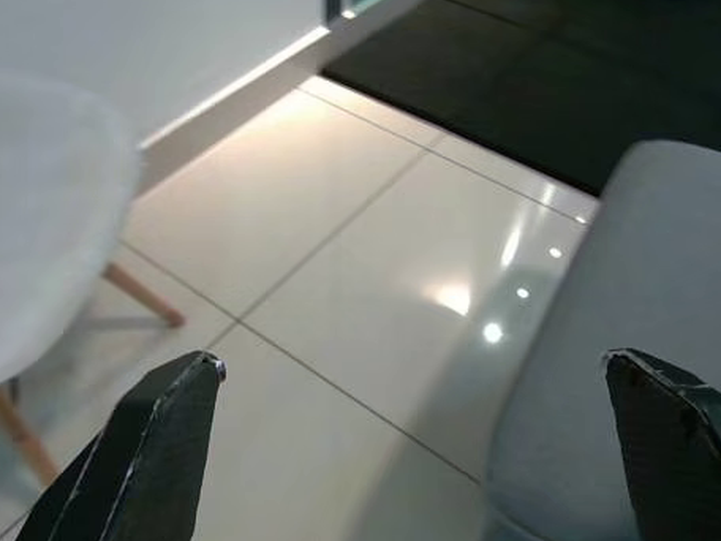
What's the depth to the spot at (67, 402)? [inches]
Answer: roughly 38.0 inches
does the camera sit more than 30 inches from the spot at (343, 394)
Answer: yes
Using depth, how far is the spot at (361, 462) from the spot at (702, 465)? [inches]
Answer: roughly 34.3 inches
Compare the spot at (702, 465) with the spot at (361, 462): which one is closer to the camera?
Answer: the spot at (702, 465)
